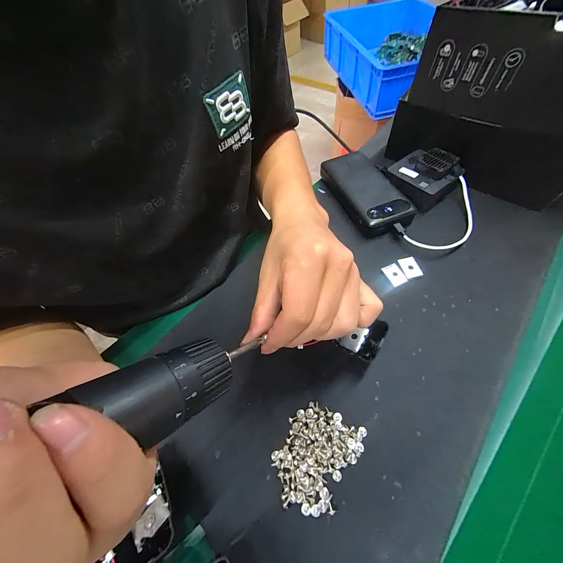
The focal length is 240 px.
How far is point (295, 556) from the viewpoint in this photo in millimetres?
179

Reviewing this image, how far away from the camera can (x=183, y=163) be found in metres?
0.20

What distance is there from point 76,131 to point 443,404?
1.147 ft

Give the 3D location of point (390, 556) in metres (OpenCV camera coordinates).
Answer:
(0.079, 0.200, 0.173)

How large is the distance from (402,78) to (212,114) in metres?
0.81

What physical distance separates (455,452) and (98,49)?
376mm

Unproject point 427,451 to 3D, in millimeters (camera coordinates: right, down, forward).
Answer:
(124, 144, 203)

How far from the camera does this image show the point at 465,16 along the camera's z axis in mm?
246

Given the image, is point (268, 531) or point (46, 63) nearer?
point (46, 63)

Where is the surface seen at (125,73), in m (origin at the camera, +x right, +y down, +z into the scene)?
(-0.095, -0.127, 0.145)

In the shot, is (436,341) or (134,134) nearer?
(134,134)

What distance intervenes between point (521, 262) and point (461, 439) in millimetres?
219

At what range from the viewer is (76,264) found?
0.612ft

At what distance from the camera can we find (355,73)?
0.88 meters

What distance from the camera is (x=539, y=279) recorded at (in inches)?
10.69

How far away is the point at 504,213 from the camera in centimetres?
31.7

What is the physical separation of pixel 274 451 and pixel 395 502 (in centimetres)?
10.2

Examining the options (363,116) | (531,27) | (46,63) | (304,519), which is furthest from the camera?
(363,116)

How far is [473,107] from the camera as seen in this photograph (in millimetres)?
287

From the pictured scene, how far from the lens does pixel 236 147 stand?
8.75 inches

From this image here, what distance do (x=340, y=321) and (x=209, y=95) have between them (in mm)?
196

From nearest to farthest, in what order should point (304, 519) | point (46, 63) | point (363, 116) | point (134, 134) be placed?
point (46, 63)
point (134, 134)
point (304, 519)
point (363, 116)
